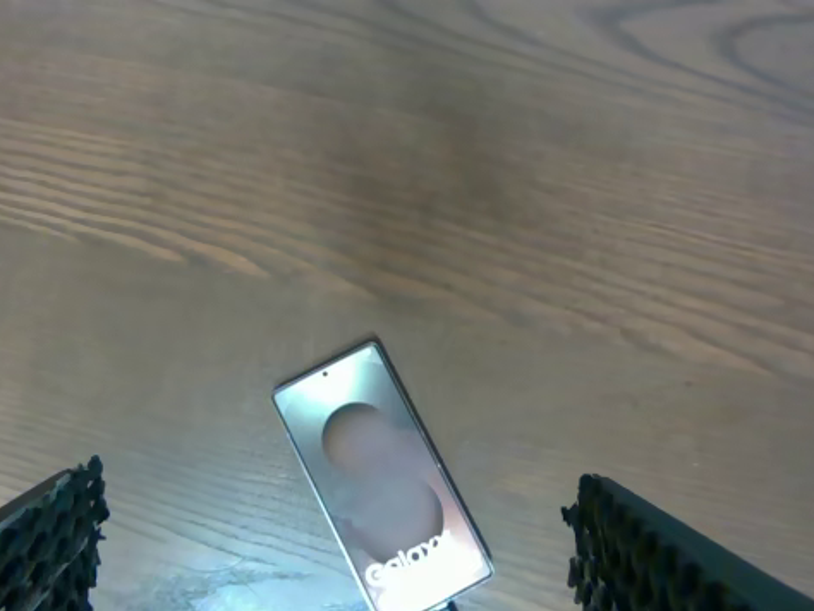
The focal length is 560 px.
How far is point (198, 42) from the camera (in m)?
0.419
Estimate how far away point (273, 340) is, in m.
0.376
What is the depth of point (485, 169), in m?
0.400
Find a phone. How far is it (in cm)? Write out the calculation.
Location: (411, 543)
Opposite edges: (326, 512), (438, 456)
Size in the image = √((438 - 326)² + (512 - 456)²) = 125 px
Physical size ≈ 7.9 cm
Depth = focal length × physical size / size in the image = 560 × 7.9 / 125 = 35.4 cm
